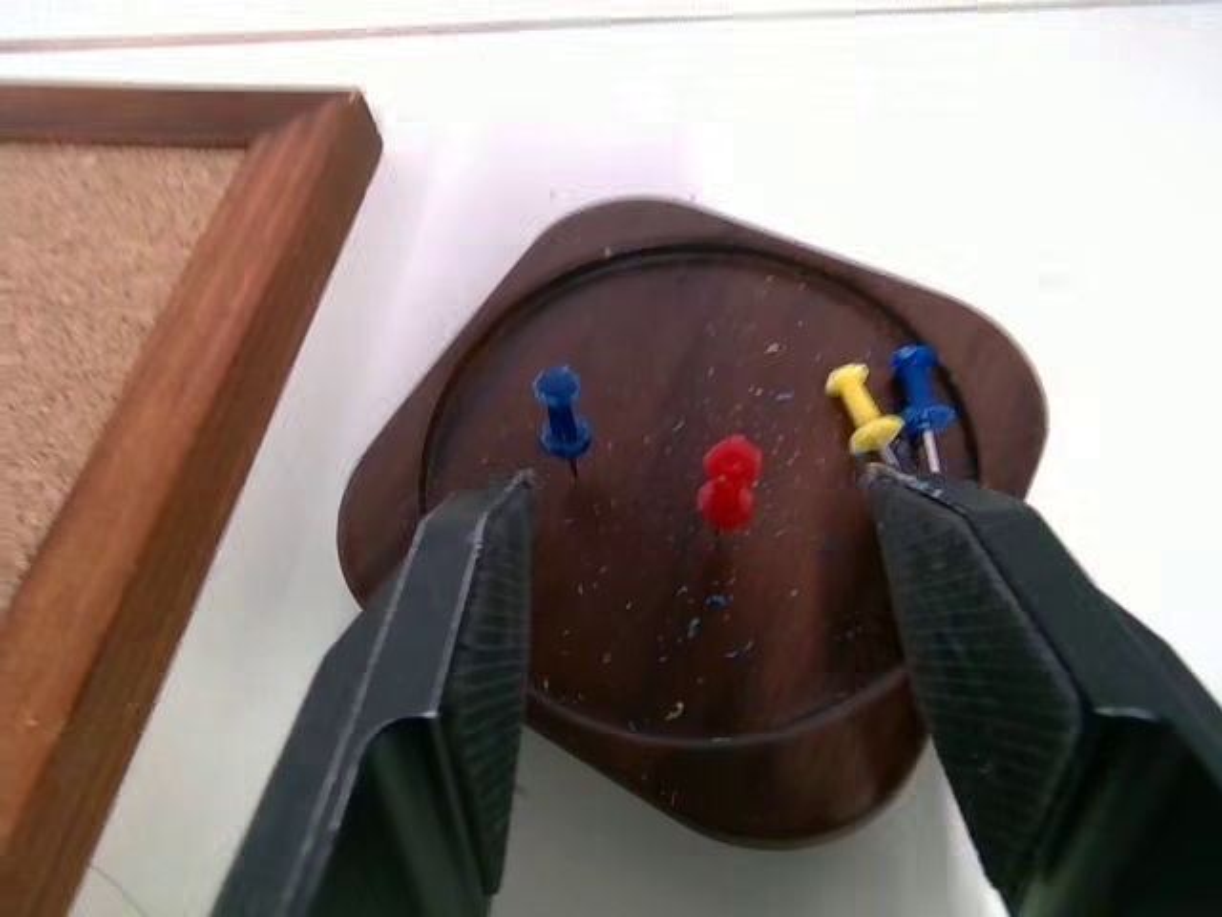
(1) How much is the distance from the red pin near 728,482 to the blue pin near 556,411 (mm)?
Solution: My estimate is 26 mm.
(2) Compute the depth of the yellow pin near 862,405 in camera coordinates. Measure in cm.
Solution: Its depth is about 11.9 cm.
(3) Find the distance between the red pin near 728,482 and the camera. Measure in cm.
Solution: About 10.7 cm from the camera.
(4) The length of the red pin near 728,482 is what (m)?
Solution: Roughly 0.014 m.
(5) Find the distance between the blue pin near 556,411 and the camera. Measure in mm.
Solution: I'd say 102 mm.
